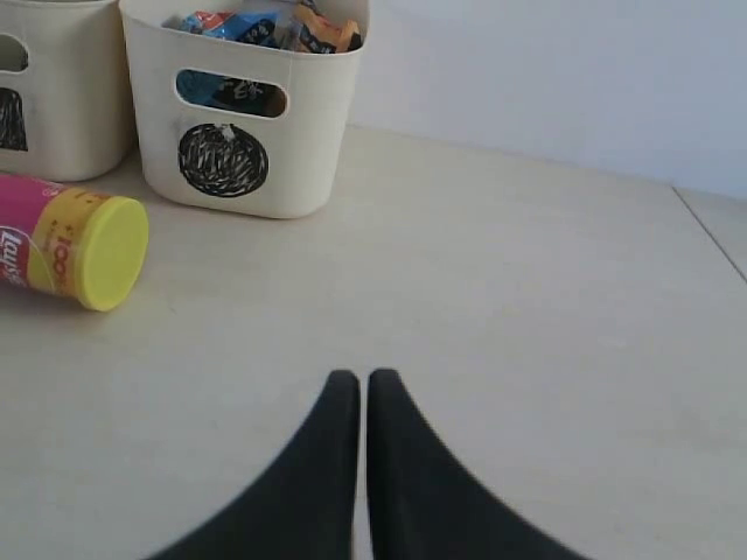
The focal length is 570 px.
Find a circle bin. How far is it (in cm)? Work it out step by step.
Location: (251, 130)
Edges: (135, 109), (348, 109)
Apparent span = 348 - 135 = 213 px
Physical span ≈ 15.9 cm
Distance = focal length * physical span / apparent span = 570 * 15.9 / 213 = 42.5 cm
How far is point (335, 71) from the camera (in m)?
0.408
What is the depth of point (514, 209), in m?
0.578
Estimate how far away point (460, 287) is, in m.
0.455
